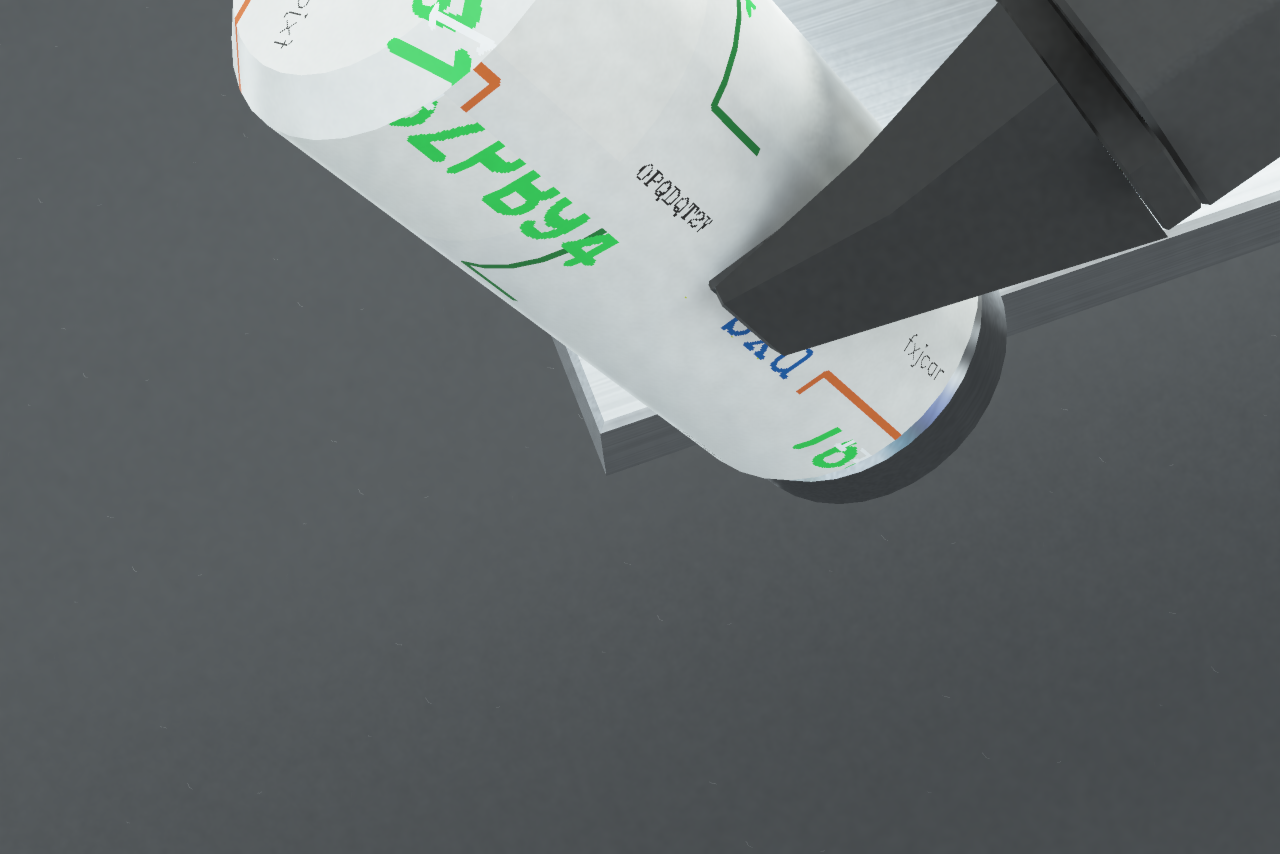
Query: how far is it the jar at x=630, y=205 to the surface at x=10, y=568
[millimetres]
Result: around 1073 millimetres
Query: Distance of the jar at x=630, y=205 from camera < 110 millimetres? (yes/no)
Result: no
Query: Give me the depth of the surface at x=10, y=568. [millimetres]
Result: around 1235 millimetres
